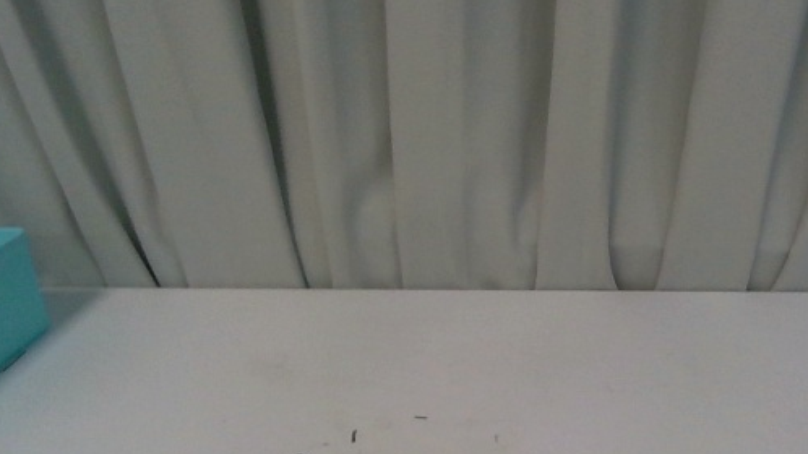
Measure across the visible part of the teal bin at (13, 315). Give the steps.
True size ≈ 11.5 cm
Edge pixels: (13, 229), (13, 360)
Apparent size = 360 - 229 = 131 px
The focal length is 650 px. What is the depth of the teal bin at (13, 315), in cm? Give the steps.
Distance = focal length · true size / apparent size = 650 · 11.5 / 131 = 57.1 cm
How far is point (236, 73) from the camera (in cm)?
55.9
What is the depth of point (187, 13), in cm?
53.3
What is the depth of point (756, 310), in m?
0.651
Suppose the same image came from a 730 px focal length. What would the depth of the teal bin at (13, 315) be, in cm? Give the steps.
Distance = focal length · true size / apparent size = 730 · 11.5 / 131 = 64.1 cm
